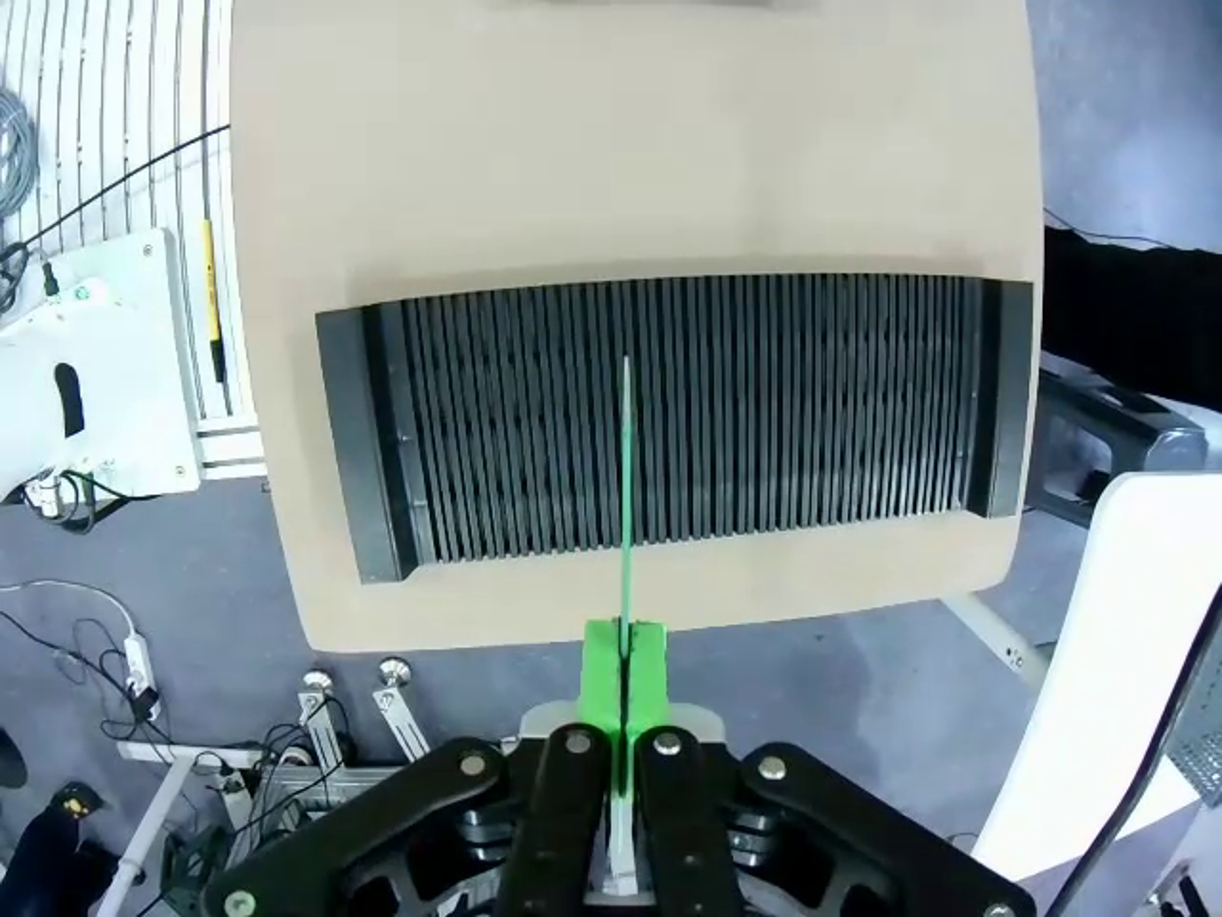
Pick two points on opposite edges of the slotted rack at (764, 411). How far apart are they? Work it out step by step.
Real size ≈ 17.7 cm
Opposite edges: (670, 277), (699, 539)
Size in the image = √((699 - 670)² + (539 - 277)²) = 264 px
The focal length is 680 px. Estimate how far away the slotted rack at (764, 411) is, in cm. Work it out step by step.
Depth = focal length · real size / size in the image = 680 · 17.7 / 264 = 45.6 cm
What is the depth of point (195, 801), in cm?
157.1
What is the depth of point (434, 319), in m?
0.405
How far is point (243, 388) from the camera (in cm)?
55.3
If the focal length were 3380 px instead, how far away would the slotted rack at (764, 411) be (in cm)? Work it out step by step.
Depth = focal length · real size / size in the image = 3380 · 17.7 / 264 = 226.6 cm
